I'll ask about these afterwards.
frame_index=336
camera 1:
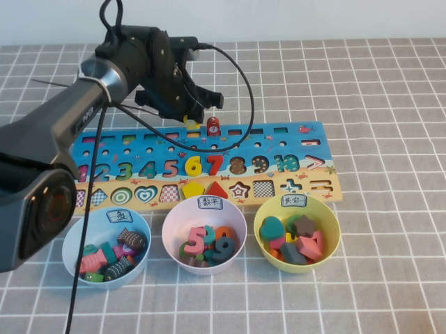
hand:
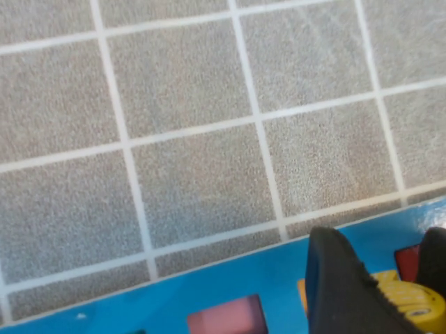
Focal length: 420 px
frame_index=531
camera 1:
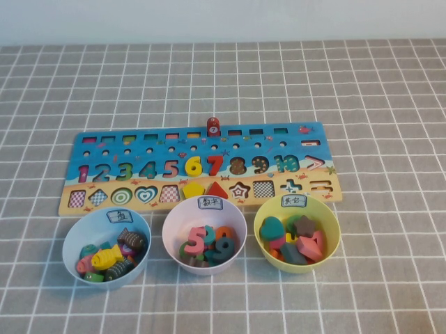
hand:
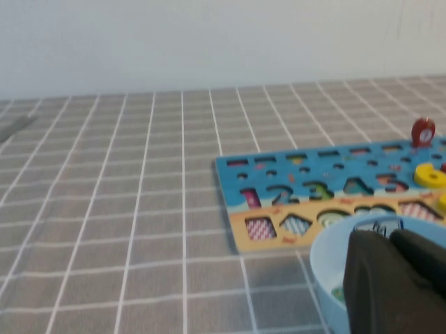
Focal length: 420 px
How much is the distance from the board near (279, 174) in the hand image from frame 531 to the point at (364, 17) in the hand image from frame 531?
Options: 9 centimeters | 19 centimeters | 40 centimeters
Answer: 40 centimeters
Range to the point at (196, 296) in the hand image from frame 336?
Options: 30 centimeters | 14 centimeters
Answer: 14 centimeters
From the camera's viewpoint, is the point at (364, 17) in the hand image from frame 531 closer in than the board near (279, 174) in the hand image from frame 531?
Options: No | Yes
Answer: No
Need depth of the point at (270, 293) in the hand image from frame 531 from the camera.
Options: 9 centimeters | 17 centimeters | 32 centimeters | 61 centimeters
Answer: 32 centimeters
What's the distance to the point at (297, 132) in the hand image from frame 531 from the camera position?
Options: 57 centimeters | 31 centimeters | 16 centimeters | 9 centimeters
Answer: 57 centimeters
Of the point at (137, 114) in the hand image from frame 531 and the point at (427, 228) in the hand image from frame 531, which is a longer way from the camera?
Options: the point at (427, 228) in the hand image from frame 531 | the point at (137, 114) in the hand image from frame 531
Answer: the point at (137, 114) in the hand image from frame 531
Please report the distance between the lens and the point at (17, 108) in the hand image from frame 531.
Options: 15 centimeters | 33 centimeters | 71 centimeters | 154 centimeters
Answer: 71 centimeters
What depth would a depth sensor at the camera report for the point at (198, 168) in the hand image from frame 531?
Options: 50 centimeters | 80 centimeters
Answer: 50 centimeters
